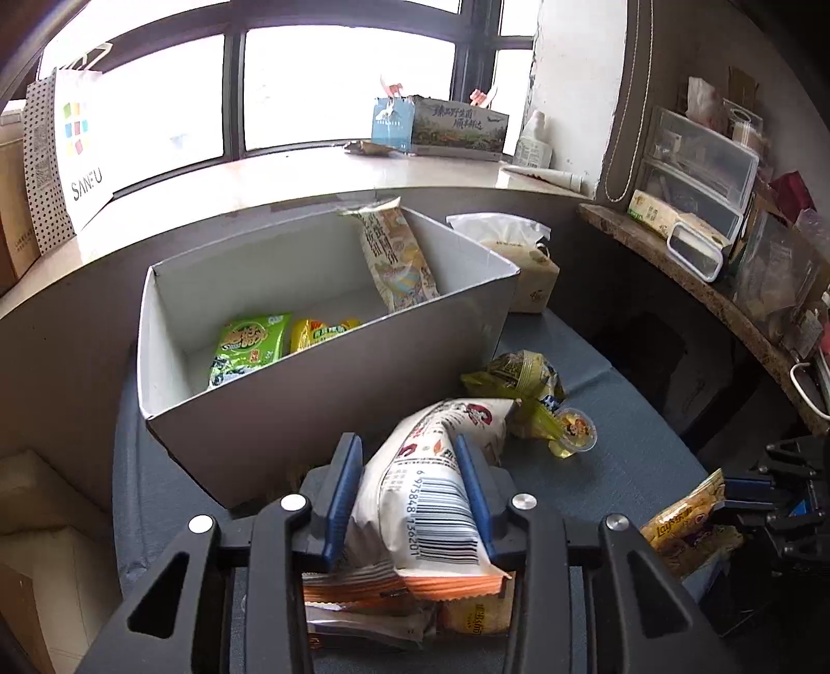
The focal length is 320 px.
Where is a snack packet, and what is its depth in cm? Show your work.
Location: (402, 275)
Edges: (367, 263), (417, 242)
Apparent size = √((417 - 367)² + (263 - 242)²) = 54 px
True size ≈ 5.7 cm
Distance from the camera = focal length · true size / apparent size = 320 · 5.7 / 54 = 33.8 cm
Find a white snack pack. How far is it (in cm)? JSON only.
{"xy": [410, 516], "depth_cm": 8.4}
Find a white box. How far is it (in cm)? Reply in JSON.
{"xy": [280, 417], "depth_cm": 17.7}
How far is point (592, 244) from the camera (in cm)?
69.6
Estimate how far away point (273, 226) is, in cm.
29.0
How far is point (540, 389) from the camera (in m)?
0.250
